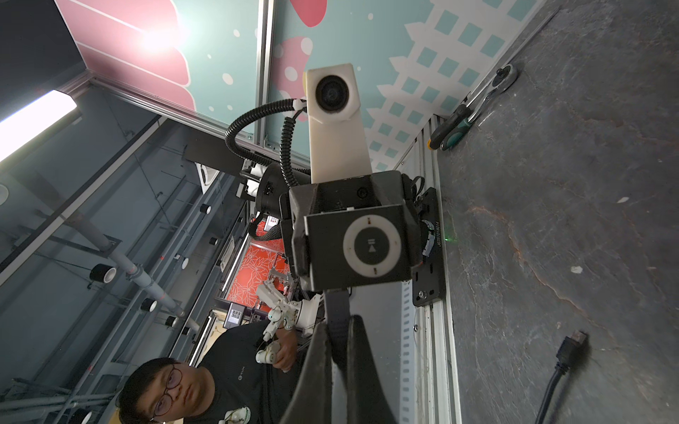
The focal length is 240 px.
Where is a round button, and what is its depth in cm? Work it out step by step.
Location: (371, 243)
Opposite edges: (371, 227), (371, 264)
Apparent size = 264 - 227 = 37 px
Real size: about 1.3 cm
Distance from the camera = focal length * real size / apparent size = 240 * 1.3 / 37 = 8.4 cm
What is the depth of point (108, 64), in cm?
66.3
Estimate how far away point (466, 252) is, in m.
0.329
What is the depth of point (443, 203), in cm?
41.9
